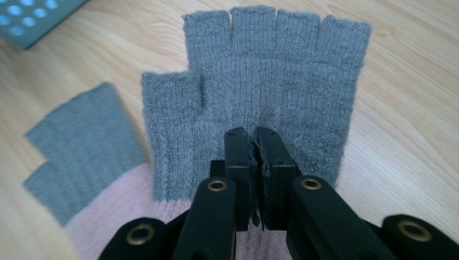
A grasp on the grey cloth seen at x=83, y=138 requires a jaw opening of about 10.5 centimetres.
